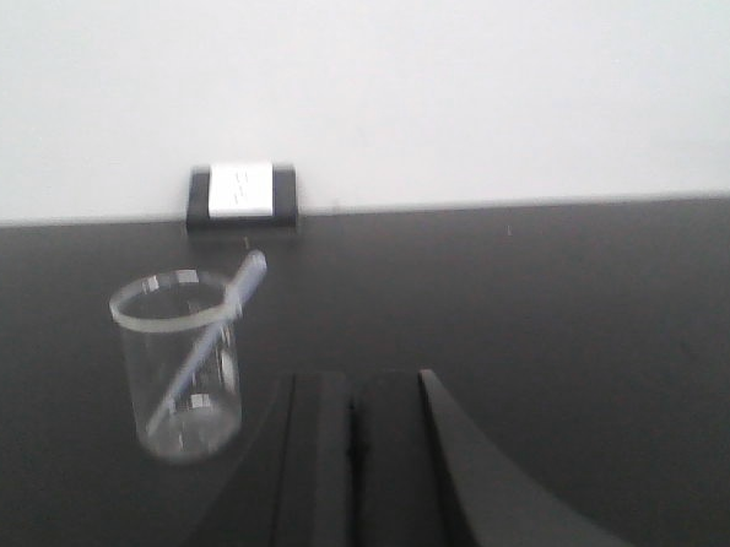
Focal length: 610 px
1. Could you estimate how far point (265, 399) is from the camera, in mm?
Somewhere near 452 mm.
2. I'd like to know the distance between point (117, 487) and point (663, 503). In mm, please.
roughly 318 mm
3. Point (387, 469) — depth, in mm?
86 mm or so.
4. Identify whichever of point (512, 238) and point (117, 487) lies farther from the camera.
I think point (512, 238).
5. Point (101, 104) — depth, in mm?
About 826 mm from the camera.
